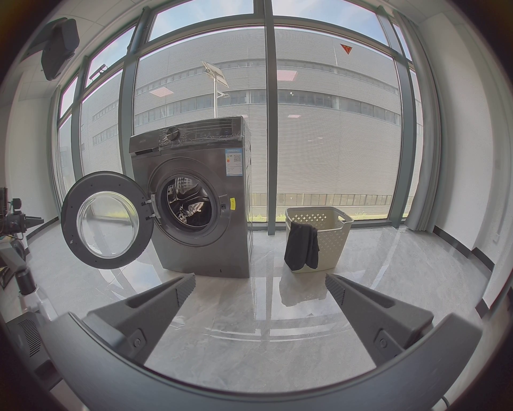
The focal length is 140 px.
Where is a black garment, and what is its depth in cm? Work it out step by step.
Position in the image: (300, 244)
Edge pixels: (286, 245), (319, 248)
Apparent size = √((319 - 286)² + (248 - 245)²) = 33 px
Physical size ≈ 17.2 cm
Depth = focal length · physical size / apparent size = 140 · 17.2 / 33 = 73.0 cm
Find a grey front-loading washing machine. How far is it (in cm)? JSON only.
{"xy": [194, 195], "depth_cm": 69.1}
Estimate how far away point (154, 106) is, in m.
1.006
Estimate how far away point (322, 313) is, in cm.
52.8
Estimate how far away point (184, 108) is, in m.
1.026
